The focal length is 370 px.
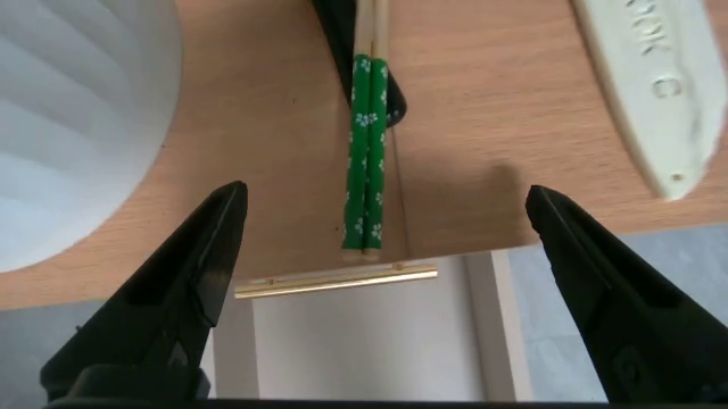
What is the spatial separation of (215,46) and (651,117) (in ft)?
0.69

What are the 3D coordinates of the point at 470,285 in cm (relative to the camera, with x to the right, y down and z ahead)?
(16.1, 12.3, 55.1)

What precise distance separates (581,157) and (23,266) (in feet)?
0.86

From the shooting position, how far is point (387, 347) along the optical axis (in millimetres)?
543

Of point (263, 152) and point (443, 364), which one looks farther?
point (443, 364)

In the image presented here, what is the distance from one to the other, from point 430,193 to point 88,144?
136 millimetres

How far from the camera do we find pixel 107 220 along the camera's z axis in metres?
0.17

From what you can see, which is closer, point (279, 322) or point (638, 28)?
point (638, 28)

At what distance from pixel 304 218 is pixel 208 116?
69mm

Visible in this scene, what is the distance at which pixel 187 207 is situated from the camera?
175mm

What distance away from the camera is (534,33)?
18.7cm

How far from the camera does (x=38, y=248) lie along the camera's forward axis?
0.16 metres

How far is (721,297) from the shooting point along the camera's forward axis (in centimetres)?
88.4

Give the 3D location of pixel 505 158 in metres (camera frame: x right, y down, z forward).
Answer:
(0.068, -0.021, 0.176)

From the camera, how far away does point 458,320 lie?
546 mm

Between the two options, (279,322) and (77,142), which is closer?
(77,142)

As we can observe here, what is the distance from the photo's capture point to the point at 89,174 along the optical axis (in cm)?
13.9
